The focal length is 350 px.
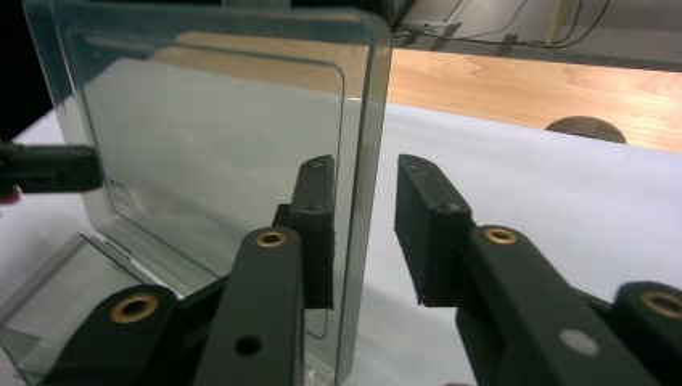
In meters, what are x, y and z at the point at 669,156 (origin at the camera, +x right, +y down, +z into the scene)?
(0.186, -0.020, 0.197)

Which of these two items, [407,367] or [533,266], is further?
[407,367]

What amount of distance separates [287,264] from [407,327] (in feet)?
0.454

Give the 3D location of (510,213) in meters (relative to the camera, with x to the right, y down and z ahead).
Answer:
(0.098, 0.012, 0.201)

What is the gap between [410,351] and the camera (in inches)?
6.74

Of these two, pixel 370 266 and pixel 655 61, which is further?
pixel 655 61

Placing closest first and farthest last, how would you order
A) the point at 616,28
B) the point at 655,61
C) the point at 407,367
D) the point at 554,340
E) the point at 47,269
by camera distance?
the point at 554,340, the point at 407,367, the point at 47,269, the point at 655,61, the point at 616,28

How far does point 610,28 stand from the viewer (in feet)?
4.045

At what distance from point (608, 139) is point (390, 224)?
16.4cm

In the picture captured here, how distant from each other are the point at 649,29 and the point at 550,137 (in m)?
1.416

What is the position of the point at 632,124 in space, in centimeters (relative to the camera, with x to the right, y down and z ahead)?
(20.2, -4.7, 23.9)

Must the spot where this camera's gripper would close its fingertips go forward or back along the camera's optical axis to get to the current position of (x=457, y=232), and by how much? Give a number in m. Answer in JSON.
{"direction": "back", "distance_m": 0.034}

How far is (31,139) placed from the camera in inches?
15.86

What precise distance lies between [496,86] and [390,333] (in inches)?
8.97

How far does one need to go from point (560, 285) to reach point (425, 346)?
0.416ft

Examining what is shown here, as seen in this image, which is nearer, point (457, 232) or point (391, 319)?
point (457, 232)

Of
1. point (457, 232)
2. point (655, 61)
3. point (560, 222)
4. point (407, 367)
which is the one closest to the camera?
point (457, 232)

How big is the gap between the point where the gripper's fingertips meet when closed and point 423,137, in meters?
0.157

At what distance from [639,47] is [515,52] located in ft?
1.213

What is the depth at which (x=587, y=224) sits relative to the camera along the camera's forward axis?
18.5cm

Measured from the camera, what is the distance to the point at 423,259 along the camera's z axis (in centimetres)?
8.4

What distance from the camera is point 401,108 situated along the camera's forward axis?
10.92 inches

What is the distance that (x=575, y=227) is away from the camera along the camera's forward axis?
0.187 meters

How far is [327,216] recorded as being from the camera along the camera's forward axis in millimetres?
73

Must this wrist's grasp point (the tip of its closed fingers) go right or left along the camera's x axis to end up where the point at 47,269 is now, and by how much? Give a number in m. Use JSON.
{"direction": "left", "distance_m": 0.190}

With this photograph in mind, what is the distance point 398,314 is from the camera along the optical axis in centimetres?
18.4

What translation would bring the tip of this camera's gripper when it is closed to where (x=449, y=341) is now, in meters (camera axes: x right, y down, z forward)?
(0.044, 0.066, 0.057)
